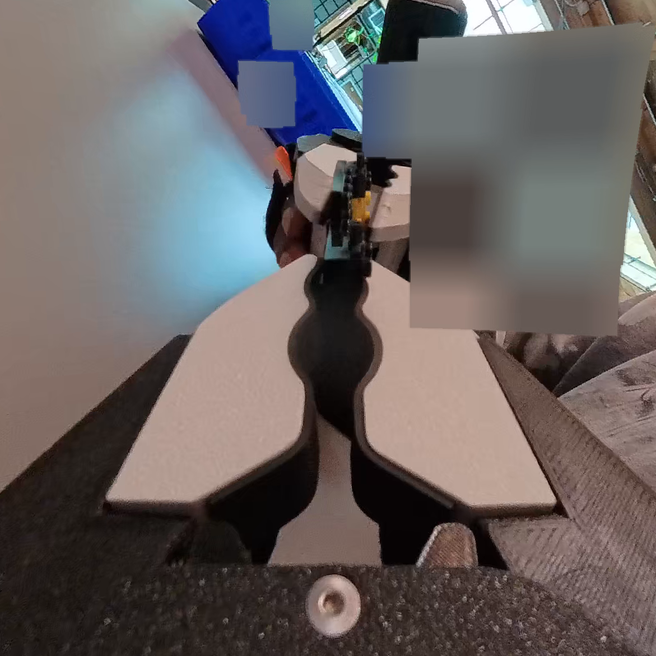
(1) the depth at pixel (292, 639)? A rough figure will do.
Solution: 0.05 meters.
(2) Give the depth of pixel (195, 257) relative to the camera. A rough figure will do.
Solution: It's about 0.28 meters away.
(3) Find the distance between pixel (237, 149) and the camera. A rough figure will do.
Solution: Maybe 0.48 meters.
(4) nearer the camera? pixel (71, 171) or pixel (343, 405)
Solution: Pixel (71, 171) sits closer.
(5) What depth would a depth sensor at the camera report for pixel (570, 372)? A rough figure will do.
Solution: 0.38 meters from the camera.
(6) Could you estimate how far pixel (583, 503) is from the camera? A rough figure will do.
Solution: Somewhere near 0.07 meters.
